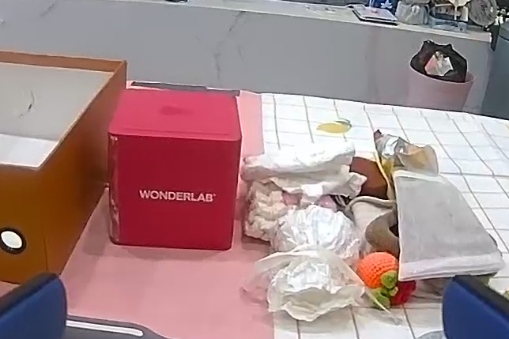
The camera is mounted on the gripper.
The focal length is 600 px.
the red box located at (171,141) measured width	4.4 inches
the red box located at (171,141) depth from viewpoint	19.7 inches
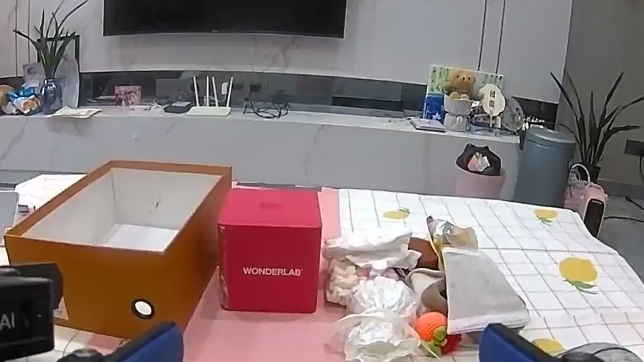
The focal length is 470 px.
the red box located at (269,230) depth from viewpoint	19.8 inches
